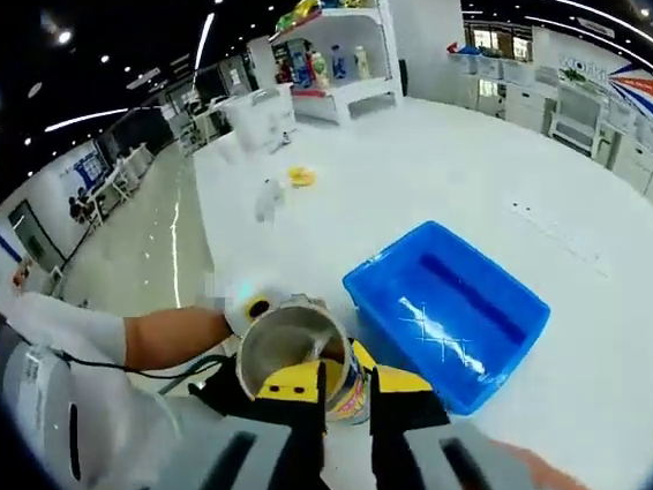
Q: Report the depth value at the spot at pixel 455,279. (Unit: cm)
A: I'd estimate 33.4 centimeters.
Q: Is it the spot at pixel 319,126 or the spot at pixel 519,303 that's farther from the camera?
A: The spot at pixel 319,126.
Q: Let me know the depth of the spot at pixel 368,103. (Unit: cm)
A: 114.8 centimeters from the camera.
